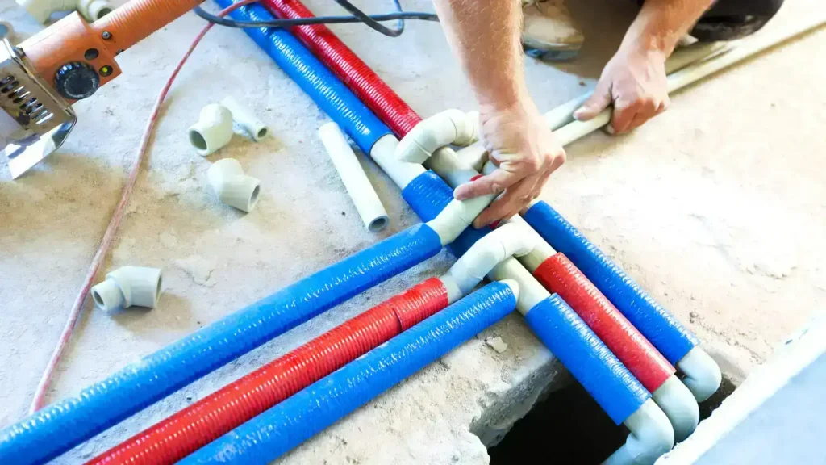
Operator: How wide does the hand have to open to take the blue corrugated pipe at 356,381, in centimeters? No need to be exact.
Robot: About 4 centimeters.
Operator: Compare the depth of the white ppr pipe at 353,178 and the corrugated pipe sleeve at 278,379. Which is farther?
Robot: The white ppr pipe.
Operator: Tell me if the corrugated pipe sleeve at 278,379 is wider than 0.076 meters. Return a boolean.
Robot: False
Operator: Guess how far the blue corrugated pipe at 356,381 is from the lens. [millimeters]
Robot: About 711 millimeters.
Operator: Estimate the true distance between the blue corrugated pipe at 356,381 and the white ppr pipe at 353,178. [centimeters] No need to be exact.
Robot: About 31 centimeters.
